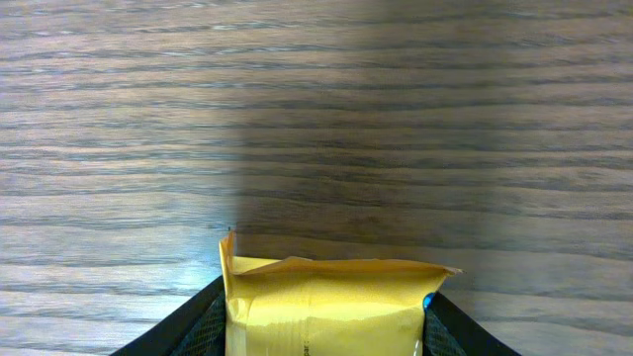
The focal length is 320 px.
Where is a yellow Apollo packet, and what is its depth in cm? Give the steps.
Position in the image: (313, 308)
Endpoints: (226, 294), (427, 294)
Apparent size = 427 - 226 = 201 px
Real size: about 5.0 cm
Depth = focal length * real size / apparent size = 320 * 5.0 / 201 = 8.0 cm
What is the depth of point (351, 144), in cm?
9.5
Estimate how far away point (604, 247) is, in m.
0.094
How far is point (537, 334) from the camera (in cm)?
9.7
